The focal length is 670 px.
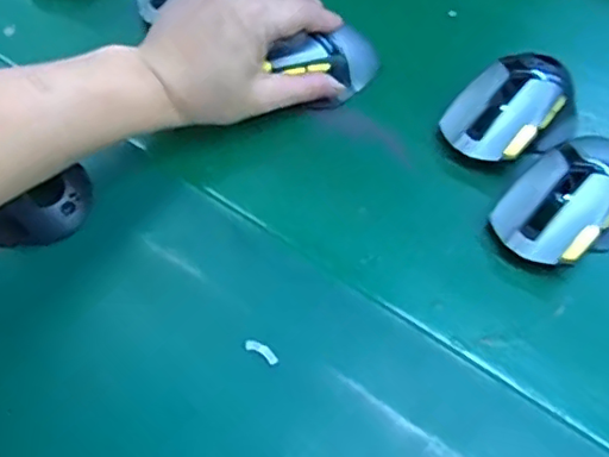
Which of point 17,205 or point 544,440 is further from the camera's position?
point 17,205

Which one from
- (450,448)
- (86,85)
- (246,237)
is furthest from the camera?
(246,237)

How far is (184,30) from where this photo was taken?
0.429m

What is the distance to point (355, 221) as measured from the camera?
43.8 cm

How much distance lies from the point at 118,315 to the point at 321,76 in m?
0.216

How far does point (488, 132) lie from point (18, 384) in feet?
1.080

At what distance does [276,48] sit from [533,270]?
231 millimetres

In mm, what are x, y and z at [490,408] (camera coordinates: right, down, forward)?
(103, 100, 367)

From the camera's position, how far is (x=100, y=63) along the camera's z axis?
40.5 centimetres

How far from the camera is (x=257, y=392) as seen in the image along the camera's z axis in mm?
381

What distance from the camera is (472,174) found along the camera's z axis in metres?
0.455

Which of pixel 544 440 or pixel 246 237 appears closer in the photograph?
pixel 544 440

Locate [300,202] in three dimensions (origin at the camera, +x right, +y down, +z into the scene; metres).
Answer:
(-0.003, -0.017, 0.447)

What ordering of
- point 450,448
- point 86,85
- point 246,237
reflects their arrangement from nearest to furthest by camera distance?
1. point 450,448
2. point 86,85
3. point 246,237

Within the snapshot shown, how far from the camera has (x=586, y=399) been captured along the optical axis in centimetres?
38.0

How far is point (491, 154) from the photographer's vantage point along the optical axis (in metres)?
0.448

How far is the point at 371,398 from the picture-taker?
0.373m

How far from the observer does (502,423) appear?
0.362 metres

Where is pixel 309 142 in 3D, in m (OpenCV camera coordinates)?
(0.004, -0.061, 0.472)

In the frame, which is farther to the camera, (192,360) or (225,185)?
(225,185)

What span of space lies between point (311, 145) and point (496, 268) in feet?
0.500

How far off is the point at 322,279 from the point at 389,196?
0.077 m

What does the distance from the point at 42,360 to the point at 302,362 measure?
148 millimetres
